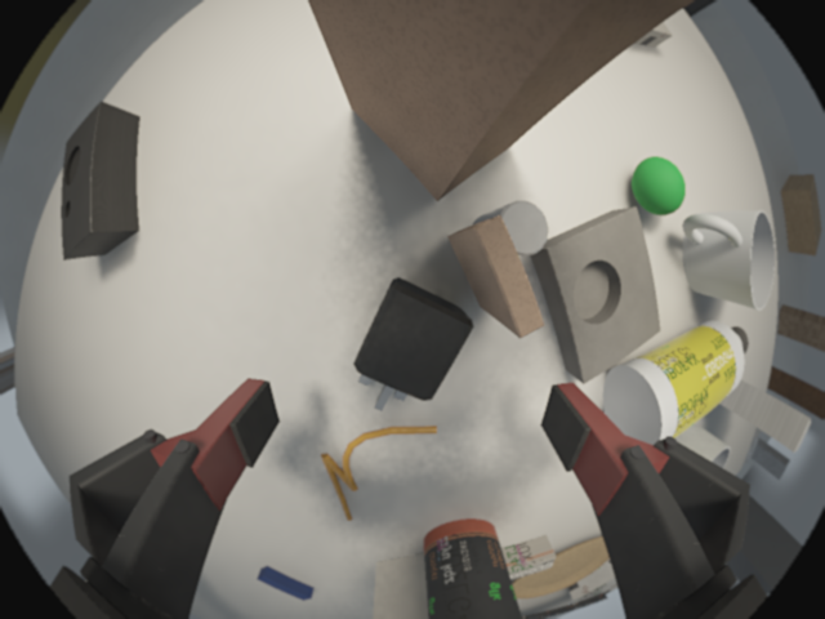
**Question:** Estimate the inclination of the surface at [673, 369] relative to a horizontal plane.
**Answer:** 64 deg

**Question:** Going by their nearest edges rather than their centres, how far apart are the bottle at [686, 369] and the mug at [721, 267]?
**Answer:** 1.8 centimetres

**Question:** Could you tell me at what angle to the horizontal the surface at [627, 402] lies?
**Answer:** 90 deg

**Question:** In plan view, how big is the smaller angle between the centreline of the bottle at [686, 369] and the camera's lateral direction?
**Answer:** 13 deg

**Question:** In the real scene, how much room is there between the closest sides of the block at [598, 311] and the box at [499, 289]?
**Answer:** 2.8 centimetres

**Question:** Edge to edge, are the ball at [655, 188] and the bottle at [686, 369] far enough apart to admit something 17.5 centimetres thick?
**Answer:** No

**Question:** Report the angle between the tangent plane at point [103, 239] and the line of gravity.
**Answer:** 0 deg

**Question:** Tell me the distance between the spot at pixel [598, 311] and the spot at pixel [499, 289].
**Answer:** 9.8 centimetres

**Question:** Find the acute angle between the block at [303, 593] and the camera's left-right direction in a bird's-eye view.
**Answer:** 42 deg

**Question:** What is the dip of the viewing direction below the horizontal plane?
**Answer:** 78 deg

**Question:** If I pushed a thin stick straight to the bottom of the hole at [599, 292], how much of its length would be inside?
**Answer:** 1.2 centimetres

